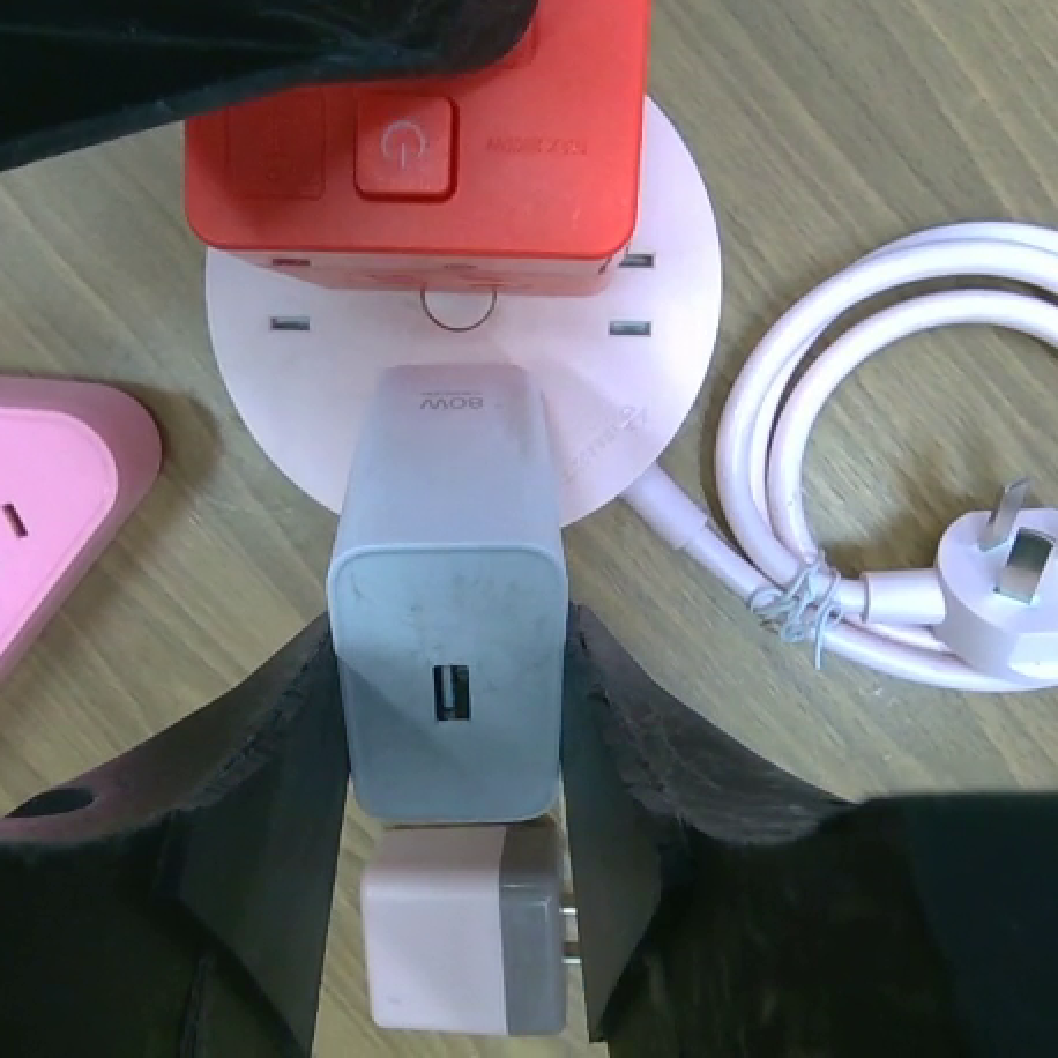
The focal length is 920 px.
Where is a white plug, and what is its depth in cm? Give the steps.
Pixel: (1042, 585)
Endpoints: (1034, 681), (1040, 510)
Size in the image = sqrt((1040 - 1034)^2 + (681 - 510)^2) = 171 px
Physical size ≈ 3.6 cm
Depth = focal length * physical size / size in the image = 920 * 3.6 / 171 = 19.4 cm
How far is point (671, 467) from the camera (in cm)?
20.8
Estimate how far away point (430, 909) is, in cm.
20.0
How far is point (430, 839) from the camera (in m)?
0.215
